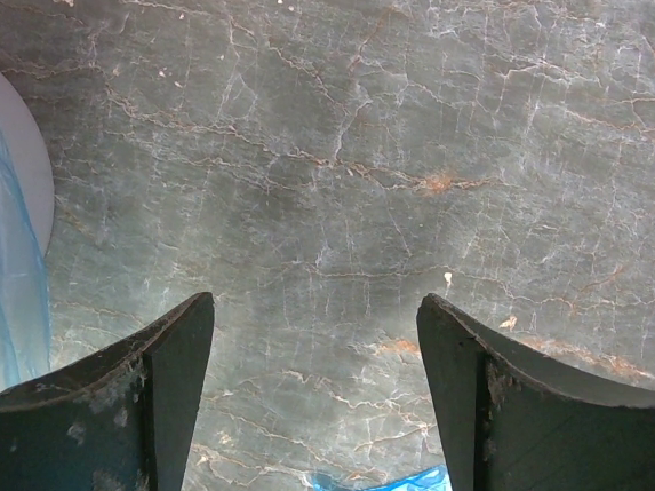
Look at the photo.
[request] Which lies at the greater depth: the spot at <38, 266> or the spot at <50, 395>?
1. the spot at <38, 266>
2. the spot at <50, 395>
[reply] 1. the spot at <38, 266>
[request] How far into the scene is the spot at <602, 112>, counting from the camera?
1. 121cm
2. 26cm
3. 57cm
4. 259cm
[reply] 2. 26cm
[request] Report the depth value at the spot at <453, 132>.
1. 41cm
2. 26cm
3. 65cm
4. 104cm
[reply] 2. 26cm
[request] Which of these is closer to the viewer: the spot at <536, 339> or the spot at <120, 440>?
1. the spot at <536, 339>
2. the spot at <120, 440>
[reply] 2. the spot at <120, 440>
[request] How far off is the spot at <421, 121> from whoever took this picture?
1. 14cm
2. 26cm
[reply] 2. 26cm
[request] Please compute the straight-line distance between the spot at <421, 121> and the spot at <602, 112>.
1. 7cm
2. 17cm
3. 28cm
4. 11cm
[reply] 4. 11cm
